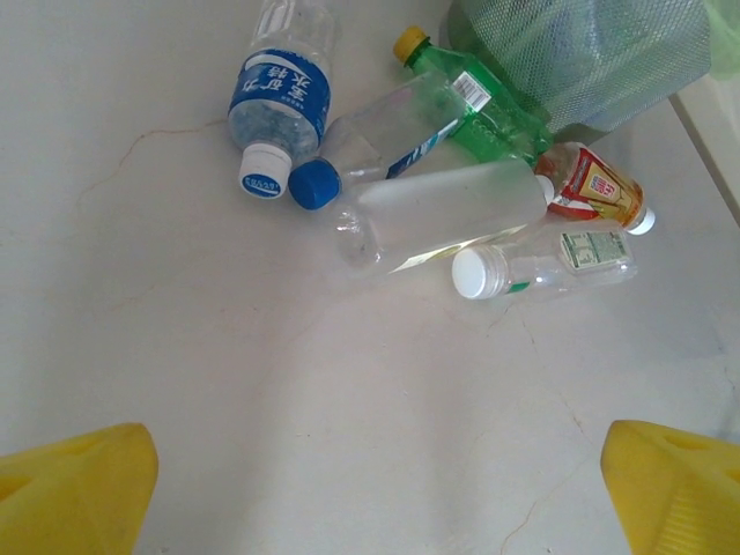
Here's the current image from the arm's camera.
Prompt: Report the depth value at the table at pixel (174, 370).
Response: 10 in.

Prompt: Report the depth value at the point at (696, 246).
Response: 21 in.

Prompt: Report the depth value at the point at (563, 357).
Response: 15 in.

